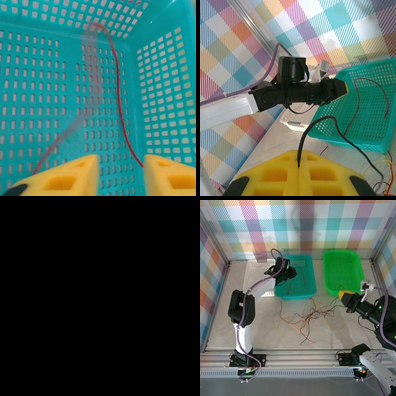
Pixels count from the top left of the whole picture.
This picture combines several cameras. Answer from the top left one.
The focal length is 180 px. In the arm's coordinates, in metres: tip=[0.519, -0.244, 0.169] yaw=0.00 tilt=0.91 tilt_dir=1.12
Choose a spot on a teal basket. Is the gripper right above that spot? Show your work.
Teal basket: at (168, 76)
Spot straight below the gripper: (60, 161)
Gap right in the picture ~ 0.110 m
Gap up in the picture ~ 0.102 m
Picture right, in the arm's axes = (cos(yaw), sin(yaw)) = (cos(0.00), sin(0.00)) = (1.000, 0.000)
Picture up, in the arm's axes = (-sin(yaw), cos(yaw)) = (0.000, 1.000)
Move = gap right * picture right + gap up * picture up = 0.110 * (1.000, 0.000) + 0.102 * (0.000, 1.000) = (0.110, 0.102) m
New position = tip + move = (0.519, -0.244) + (0.110, 0.102) = (0.629, -0.142) m
Distance to move = sqrt(0.110**2 + 0.102**2) = 0.150 m
Lined up (within 0.02 m)? 0.150 >= 0.02, so no
